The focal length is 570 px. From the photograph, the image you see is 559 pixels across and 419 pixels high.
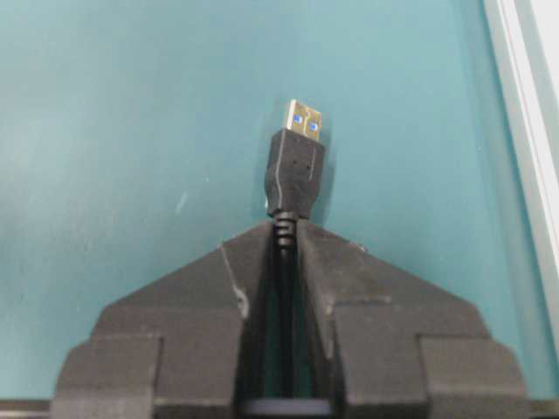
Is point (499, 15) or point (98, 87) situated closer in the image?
point (98, 87)

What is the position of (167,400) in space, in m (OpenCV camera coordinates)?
(-0.013, 0.021, 0.065)

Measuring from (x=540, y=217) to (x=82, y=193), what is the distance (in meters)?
0.136

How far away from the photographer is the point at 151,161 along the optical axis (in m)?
0.164

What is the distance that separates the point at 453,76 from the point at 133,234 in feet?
0.404

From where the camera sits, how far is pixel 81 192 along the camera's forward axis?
0.157 meters

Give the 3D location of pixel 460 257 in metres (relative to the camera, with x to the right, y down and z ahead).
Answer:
(0.055, 0.012, 0.168)

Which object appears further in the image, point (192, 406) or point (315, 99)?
point (315, 99)

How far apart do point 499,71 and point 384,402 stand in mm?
169

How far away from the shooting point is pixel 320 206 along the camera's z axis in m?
0.170

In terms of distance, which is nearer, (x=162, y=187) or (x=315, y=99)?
(x=162, y=187)

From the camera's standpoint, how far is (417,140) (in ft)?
0.607

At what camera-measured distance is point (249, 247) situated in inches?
4.84

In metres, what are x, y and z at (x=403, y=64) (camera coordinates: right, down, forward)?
(0.045, -0.054, 0.199)

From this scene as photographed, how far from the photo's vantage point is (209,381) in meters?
0.068

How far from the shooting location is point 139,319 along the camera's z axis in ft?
0.255

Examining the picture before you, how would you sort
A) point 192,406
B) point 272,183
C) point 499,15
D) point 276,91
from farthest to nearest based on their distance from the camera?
point 499,15 > point 276,91 > point 272,183 > point 192,406

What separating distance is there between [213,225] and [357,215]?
0.043 metres

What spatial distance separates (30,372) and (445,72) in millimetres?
162

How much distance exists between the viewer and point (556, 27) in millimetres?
178

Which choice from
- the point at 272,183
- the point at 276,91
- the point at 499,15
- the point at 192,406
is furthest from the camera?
the point at 499,15

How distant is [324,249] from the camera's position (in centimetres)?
11.9
